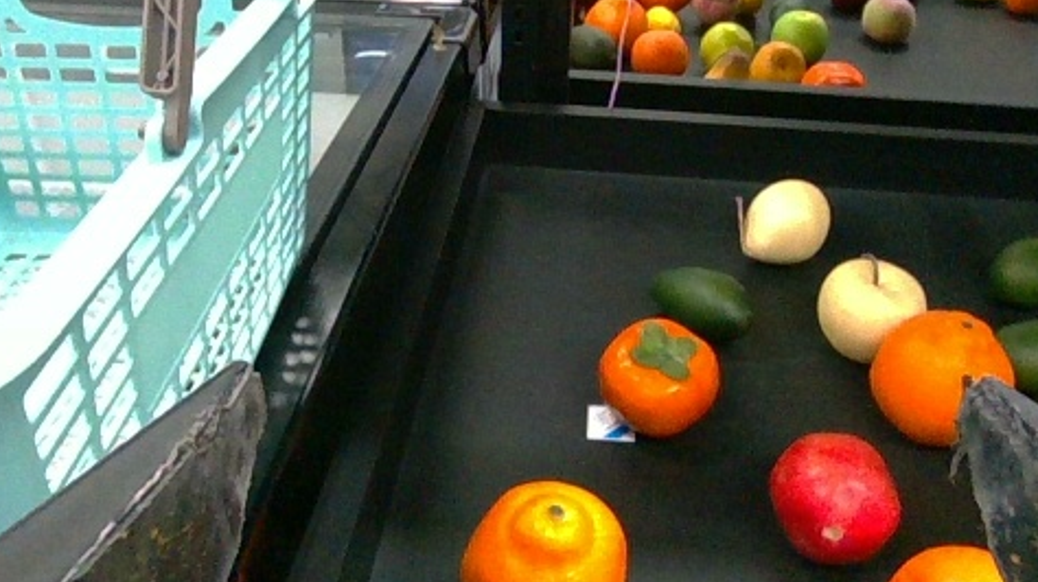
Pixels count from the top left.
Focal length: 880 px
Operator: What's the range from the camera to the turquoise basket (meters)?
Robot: 0.545
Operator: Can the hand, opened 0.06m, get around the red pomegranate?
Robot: No.
